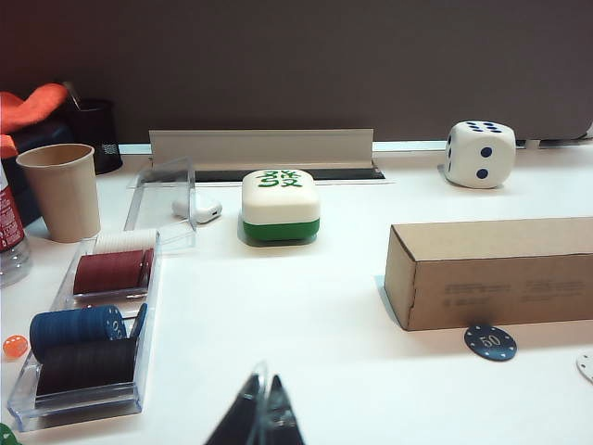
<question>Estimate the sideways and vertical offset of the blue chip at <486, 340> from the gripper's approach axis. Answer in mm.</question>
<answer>152 millimeters right / 164 millimeters down</answer>
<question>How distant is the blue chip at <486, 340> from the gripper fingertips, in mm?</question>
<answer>290 millimeters</answer>
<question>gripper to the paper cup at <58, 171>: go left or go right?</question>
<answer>left</answer>
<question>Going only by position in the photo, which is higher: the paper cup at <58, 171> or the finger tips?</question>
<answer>the paper cup at <58, 171></answer>
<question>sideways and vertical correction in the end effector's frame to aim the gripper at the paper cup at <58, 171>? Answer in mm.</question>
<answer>242 millimeters left / 81 millimeters down</answer>
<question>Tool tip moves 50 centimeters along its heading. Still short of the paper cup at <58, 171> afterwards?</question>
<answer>no</answer>
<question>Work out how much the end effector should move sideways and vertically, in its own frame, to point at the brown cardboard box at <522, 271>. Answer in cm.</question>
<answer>17.8 centimeters right / 11.4 centimeters down</answer>
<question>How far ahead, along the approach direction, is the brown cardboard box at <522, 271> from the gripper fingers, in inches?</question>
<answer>8.3 inches</answer>
